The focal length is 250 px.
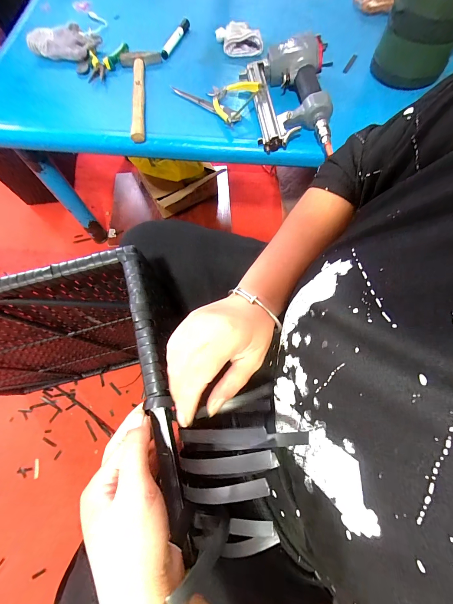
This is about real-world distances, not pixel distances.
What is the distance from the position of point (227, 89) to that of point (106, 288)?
497mm

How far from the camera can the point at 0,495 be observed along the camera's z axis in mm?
738

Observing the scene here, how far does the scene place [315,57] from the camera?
0.503m

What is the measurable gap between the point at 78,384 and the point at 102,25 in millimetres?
1032

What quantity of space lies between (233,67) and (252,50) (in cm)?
8.4

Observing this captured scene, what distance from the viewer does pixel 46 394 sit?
32.76 inches

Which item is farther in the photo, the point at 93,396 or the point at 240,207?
the point at 240,207

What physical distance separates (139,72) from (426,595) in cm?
84.1

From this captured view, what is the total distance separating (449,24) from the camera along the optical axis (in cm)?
43.9

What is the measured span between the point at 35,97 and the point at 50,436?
0.928 meters

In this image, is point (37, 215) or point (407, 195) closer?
point (407, 195)

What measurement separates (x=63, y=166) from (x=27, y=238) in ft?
1.185

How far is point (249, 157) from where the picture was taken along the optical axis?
506 millimetres

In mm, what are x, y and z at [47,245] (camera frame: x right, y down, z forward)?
(-769, -243, 1065)

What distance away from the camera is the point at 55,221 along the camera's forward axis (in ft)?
3.575

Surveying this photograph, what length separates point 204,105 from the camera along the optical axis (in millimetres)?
533

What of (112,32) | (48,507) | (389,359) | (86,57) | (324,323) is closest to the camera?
(389,359)

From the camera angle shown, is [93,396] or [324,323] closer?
[324,323]

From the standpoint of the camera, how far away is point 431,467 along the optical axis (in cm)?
11.5

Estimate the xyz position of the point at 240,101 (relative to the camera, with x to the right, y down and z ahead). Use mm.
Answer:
(31, -436, 539)

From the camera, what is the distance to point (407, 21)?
0.445m

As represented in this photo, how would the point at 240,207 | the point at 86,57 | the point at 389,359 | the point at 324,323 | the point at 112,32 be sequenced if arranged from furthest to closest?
the point at 240,207
the point at 112,32
the point at 86,57
the point at 324,323
the point at 389,359

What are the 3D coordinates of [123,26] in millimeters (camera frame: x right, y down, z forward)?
(-281, -750, 676)
